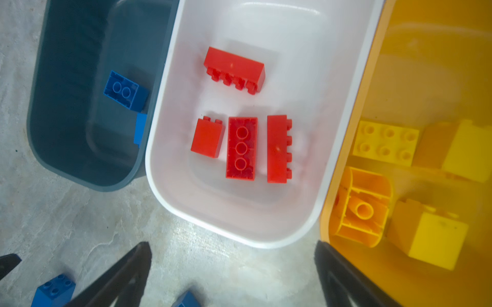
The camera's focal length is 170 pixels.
Q: Using the wrist camera's axes, express the position of the blue brick at (187, 296) relative to the yellow container at (431, 83) as left/right, up/down and forward/back distances. Measure in millimeters.
A: left: 252, down: 234 and forward: 50
Q: Compared with 70 millimeters, is the blue lego at (123, 91) wider?
A: No.
Q: Going by the photo, to move the yellow lego at (426, 230) to where the blue brick at (187, 296) is, would you go right or left?
A: left
Q: In relation to the yellow container at (431, 83), is the blue lego at (123, 91) right or left in the image?
A: left
Q: Tell me if the blue lego at (123, 91) is up or down from the yellow lego at (426, 230) in this photo.
A: up
Q: Quick one: is the blue lego at (123, 91) closer to the lens than the yellow lego at (426, 230), or farther?
A: farther
